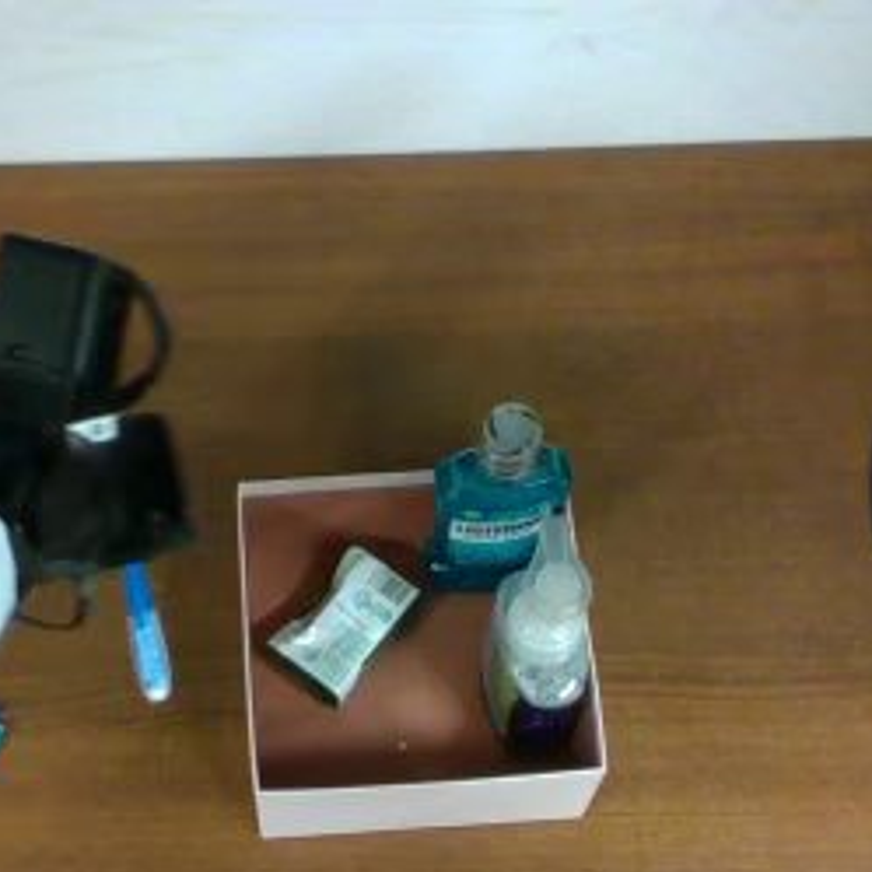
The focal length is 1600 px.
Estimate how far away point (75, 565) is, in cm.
74.4
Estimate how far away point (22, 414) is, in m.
0.57
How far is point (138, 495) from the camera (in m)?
0.74
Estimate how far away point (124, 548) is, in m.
0.74
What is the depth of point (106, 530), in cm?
71.1
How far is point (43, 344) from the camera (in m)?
0.62
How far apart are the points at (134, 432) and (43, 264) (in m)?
0.13
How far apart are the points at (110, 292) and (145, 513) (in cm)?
12.8
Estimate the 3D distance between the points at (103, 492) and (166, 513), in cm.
5.6
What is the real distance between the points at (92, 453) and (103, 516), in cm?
2.8
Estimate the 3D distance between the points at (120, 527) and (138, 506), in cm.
1.5
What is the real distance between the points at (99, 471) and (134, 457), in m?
0.05
